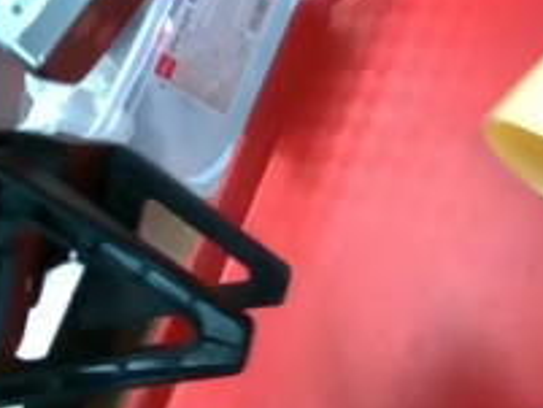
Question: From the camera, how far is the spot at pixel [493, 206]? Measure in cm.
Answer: Approximately 38.1 cm.

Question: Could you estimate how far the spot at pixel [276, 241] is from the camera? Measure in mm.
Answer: Looks like 463 mm.

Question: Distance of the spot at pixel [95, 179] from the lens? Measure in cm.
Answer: It's 30.9 cm away.

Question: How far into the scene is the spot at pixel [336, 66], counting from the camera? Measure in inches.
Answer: Roughly 19.0 in.

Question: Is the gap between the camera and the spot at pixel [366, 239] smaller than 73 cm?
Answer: yes

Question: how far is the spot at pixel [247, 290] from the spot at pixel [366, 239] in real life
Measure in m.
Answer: Just about 0.123 m.

